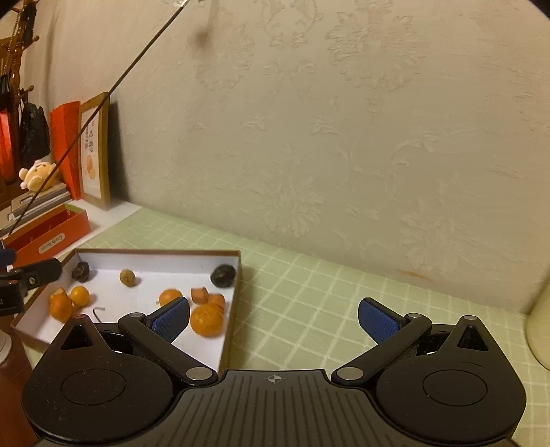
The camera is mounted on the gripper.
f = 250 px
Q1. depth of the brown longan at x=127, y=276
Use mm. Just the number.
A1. 351

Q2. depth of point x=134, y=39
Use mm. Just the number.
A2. 434

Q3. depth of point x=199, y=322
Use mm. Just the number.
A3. 277

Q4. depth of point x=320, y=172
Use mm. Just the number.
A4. 386

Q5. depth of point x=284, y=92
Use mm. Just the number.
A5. 354

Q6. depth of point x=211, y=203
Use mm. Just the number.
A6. 530

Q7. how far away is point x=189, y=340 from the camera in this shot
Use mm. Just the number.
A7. 281

